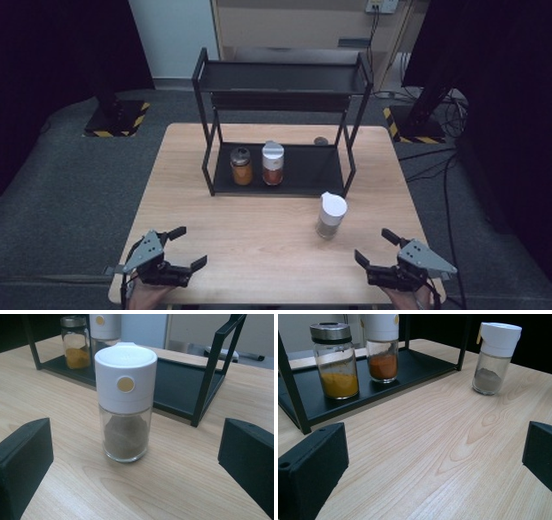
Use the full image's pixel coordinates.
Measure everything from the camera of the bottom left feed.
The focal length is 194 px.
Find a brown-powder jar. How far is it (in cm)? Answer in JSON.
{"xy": [125, 403], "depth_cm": 20.1}
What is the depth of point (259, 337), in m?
1.336
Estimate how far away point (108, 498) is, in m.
0.220
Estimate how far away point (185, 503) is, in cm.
21.3
